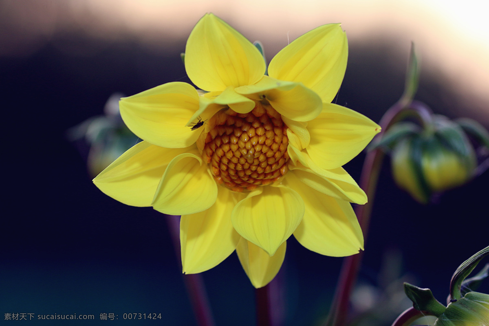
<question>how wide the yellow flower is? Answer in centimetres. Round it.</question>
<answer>6</answer>
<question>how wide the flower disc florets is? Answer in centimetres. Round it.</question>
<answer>2</answer>
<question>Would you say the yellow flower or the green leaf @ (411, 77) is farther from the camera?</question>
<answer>green leaf</answer>
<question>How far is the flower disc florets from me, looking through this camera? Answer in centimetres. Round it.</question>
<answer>10</answer>
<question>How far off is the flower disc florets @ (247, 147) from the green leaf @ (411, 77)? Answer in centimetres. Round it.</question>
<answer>7</answer>
